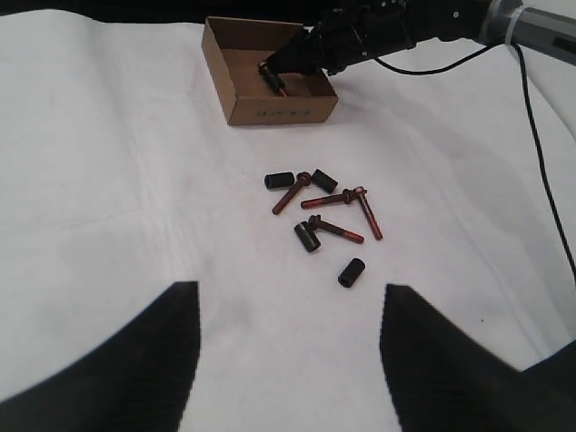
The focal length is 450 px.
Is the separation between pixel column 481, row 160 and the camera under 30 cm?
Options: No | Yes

No

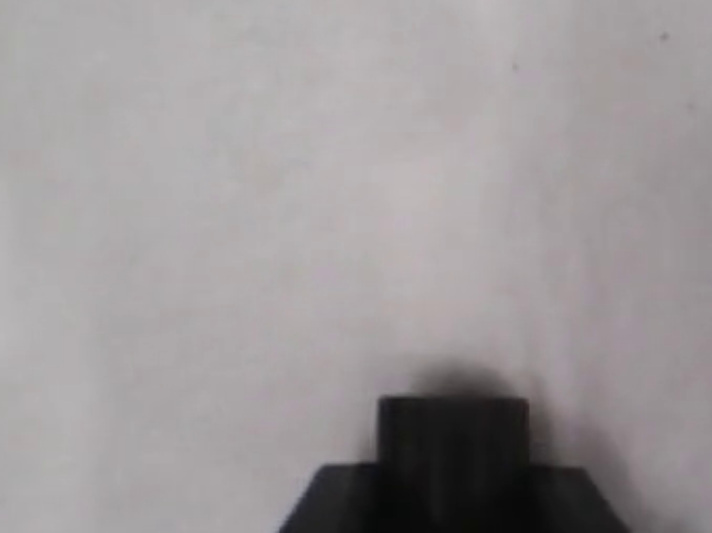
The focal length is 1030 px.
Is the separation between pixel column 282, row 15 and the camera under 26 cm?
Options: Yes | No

Yes

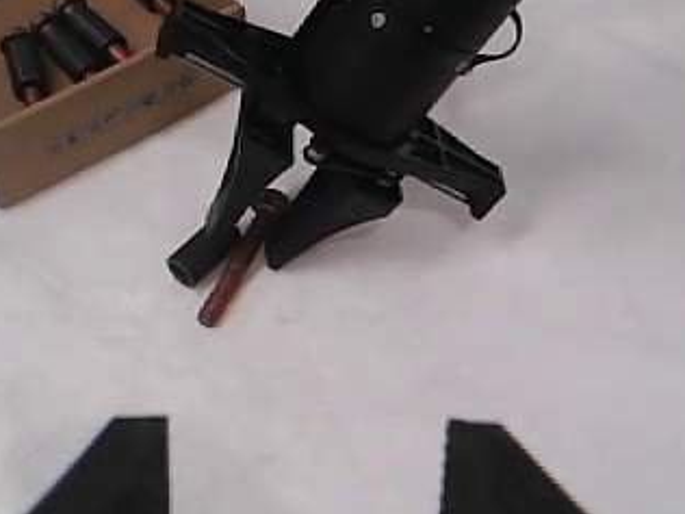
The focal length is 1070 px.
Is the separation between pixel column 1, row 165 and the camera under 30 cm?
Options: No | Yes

No

